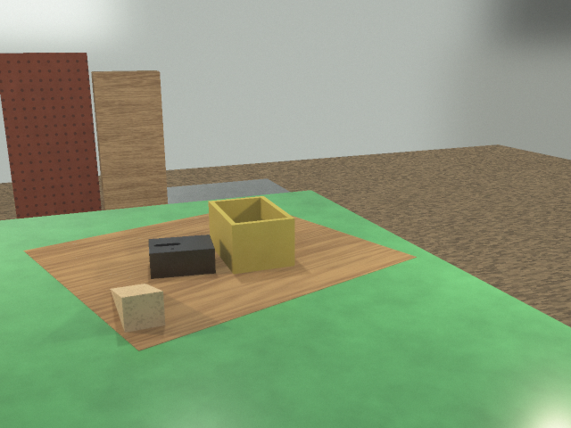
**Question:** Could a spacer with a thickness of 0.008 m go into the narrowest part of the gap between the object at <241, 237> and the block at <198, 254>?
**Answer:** Yes.

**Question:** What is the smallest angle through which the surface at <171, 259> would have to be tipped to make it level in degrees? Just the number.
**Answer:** 90

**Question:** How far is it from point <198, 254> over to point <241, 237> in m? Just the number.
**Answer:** 0.062

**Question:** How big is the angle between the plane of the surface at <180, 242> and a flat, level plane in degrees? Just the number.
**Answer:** 2

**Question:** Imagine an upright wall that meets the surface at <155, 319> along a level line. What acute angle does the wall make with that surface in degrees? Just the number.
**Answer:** 0

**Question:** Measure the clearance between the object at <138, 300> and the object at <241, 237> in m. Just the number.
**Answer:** 0.116

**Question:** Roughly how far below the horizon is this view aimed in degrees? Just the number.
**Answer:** 16

